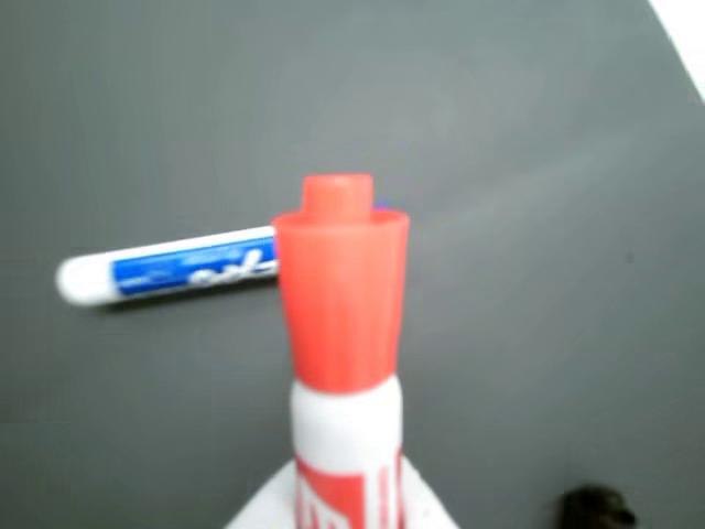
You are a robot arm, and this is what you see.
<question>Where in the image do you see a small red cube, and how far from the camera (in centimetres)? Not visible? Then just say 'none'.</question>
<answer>none</answer>
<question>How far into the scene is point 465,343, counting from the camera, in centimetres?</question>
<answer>13.5</answer>
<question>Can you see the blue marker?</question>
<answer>Yes.</answer>
